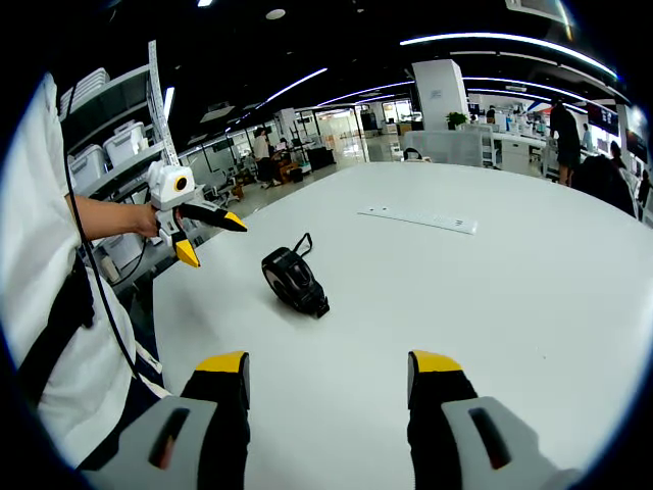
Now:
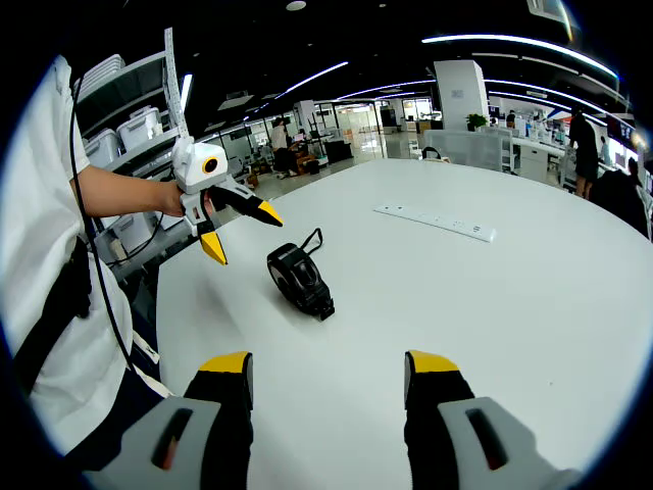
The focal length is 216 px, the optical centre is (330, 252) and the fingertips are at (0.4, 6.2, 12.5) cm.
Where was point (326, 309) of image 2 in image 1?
[322, 307]
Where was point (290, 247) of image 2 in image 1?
[283, 251]
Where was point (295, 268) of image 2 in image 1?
[290, 270]
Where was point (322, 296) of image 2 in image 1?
[317, 295]
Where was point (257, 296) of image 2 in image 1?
[253, 301]
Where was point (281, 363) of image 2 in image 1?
[281, 362]
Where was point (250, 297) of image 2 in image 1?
[246, 302]
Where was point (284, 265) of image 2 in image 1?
[279, 268]
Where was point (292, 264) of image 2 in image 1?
[286, 267]
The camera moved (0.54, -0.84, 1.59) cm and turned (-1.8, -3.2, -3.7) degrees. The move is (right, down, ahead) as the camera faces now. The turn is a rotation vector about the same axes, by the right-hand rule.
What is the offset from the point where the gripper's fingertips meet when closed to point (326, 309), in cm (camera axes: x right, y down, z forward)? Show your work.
Same point in image 1: (322, 307)
Lens distortion: small
Without the rotation = (322, 307) rotated by (1.8, 3.2, 3.7) degrees = (331, 300)
Parallax in y = 300 - 309 = -9 px, too small to triangulate
Depth ~ 27.5 cm
Right of the camera ~ -0.5 cm
Down from the camera ~ 7.5 cm
From the fingertips = (right, down, depth) - fingertips = (-0.5, 7.5, 27.5) - (0.4, 6.2, 12.5) = (-0.9, 1.3, 15.0) cm
Between the fingers? no
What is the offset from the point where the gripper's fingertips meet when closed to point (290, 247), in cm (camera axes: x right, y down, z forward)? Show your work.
Same point in image 1: (283, 251)
Lens distortion: small
Without the rotation = (283, 251) rotated by (1.8, 3.2, 3.7) degrees = (296, 242)
Parallax in x = 296 - 290 = 6 px, too small to triangulate
Depth ~ 28.3 cm
Right of the camera ~ -5.4 cm
Down from the camera ~ -0.6 cm
From the fingertips = (right, down, depth) - fingertips = (-5.4, -0.6, 28.3) - (0.4, 6.2, 12.5) = (-5.8, -6.8, 15.8) cm
Between the fingers? no
